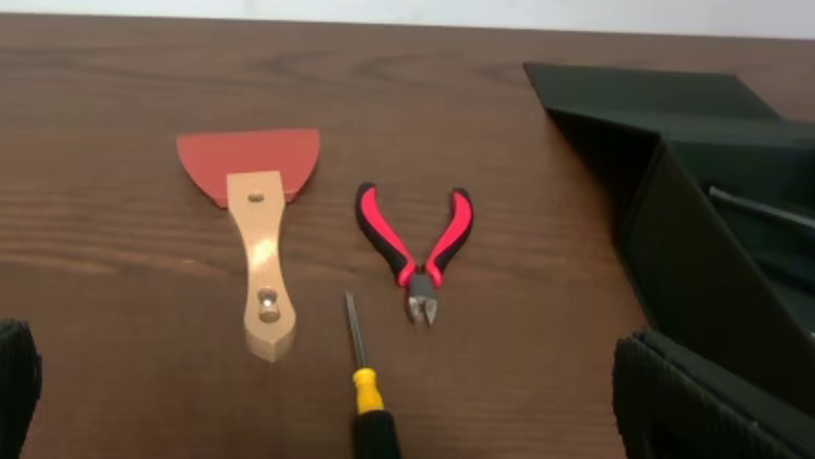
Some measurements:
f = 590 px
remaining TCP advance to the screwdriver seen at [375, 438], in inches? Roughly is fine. Around 4 in
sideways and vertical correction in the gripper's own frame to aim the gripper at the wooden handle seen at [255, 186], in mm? Left 46 mm and down 110 mm
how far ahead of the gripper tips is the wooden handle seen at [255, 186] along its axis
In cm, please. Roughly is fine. Around 25 cm
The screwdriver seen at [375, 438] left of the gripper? No
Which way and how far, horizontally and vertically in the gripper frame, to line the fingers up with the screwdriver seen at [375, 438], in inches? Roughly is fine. Right 1 in and down 5 in
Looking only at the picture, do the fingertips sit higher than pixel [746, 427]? Yes
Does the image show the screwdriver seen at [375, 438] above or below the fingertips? Below
